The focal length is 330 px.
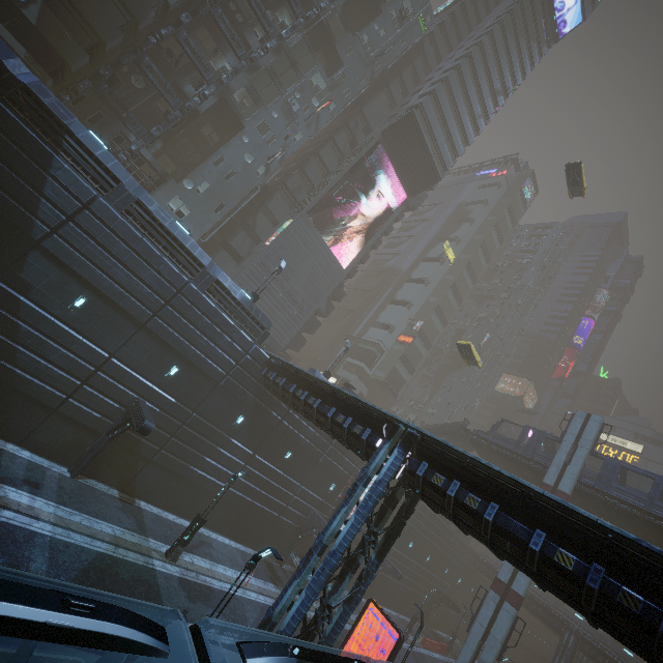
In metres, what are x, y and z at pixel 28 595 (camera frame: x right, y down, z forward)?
(-4.13, 3.59, 4.52)

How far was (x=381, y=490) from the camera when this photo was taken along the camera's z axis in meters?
12.9

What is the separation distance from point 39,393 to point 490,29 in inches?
2498

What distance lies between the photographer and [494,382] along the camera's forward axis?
7788 cm

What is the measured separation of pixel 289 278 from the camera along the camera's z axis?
36469mm

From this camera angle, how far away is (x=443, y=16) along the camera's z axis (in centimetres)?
4997

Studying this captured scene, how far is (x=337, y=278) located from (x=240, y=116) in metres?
19.0

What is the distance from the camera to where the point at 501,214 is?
6988 cm

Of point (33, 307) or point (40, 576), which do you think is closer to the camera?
point (40, 576)

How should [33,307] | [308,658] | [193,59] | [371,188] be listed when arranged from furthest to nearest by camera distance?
[371,188] > [193,59] > [33,307] > [308,658]

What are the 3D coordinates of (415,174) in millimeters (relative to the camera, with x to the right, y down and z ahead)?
(11031, -20506, 43312)

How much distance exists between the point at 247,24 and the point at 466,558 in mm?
71054

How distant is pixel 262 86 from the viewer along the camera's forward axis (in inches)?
1296

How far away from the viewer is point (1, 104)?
14414 mm

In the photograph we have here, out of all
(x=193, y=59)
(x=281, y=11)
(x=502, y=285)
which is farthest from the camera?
(x=502, y=285)

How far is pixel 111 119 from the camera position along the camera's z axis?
26406 mm

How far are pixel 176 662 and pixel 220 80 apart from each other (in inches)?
1448

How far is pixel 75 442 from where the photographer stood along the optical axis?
18.3 metres

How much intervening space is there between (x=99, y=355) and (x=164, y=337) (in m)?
3.30

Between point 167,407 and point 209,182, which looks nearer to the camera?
point 167,407

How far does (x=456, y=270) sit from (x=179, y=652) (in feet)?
220

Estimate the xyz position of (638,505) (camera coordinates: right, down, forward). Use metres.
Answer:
(24.60, 13.90, 26.55)

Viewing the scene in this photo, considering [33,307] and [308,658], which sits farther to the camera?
[33,307]
